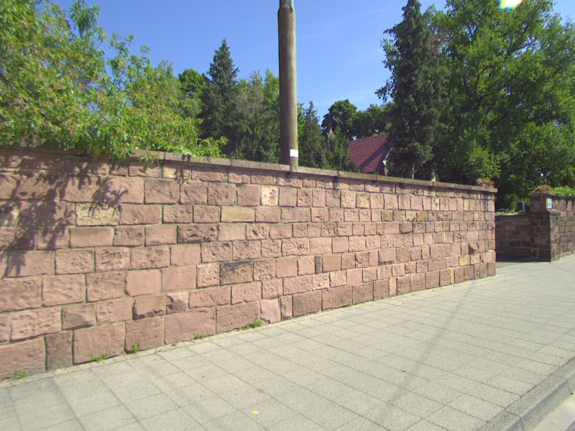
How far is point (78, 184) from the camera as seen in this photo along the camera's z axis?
3698 millimetres

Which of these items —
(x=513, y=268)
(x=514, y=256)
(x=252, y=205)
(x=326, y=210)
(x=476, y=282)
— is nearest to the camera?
(x=252, y=205)

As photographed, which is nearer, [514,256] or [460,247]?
[460,247]

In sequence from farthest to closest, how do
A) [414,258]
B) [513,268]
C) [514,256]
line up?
1. [514,256]
2. [513,268]
3. [414,258]

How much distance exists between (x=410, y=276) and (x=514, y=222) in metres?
8.59

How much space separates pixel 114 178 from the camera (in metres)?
3.90

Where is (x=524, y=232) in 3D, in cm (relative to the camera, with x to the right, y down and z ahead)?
(786, 54, 1336)

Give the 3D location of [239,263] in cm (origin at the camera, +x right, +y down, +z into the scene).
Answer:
(-57, 55, 481)

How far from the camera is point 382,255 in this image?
6542mm

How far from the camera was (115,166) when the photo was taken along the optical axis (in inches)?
155

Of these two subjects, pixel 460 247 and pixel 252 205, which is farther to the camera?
pixel 460 247

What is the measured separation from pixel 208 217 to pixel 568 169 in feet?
97.9

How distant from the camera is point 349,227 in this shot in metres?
6.03

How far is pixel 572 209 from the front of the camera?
13980 millimetres

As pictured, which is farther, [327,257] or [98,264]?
[327,257]

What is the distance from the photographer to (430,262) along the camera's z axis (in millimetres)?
7477

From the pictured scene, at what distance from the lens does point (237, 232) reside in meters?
4.80

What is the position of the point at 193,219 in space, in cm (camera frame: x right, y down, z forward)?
(-103, 4, 446)

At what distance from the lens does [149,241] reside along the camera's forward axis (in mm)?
4114

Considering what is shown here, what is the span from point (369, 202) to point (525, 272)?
19.9 feet

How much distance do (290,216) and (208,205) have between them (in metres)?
1.22

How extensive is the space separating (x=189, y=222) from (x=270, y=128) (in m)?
21.4

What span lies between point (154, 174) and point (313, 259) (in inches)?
95.5
